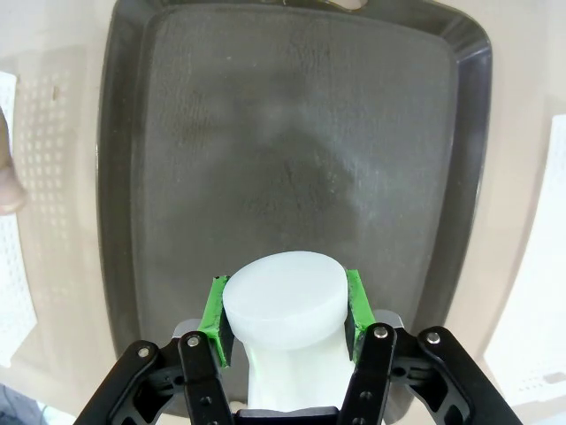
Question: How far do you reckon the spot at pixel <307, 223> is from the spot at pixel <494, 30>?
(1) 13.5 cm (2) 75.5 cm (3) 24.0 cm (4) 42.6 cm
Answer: 3

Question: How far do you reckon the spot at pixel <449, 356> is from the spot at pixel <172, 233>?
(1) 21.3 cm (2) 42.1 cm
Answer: 1

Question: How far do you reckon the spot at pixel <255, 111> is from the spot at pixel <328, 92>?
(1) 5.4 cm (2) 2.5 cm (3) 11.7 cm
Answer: 1

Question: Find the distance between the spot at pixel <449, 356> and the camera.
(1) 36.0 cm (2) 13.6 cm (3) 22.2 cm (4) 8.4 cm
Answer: 4

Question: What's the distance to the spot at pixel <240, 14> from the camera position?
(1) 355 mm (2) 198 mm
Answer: 2

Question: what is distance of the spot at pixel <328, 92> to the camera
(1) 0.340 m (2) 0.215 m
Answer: 2

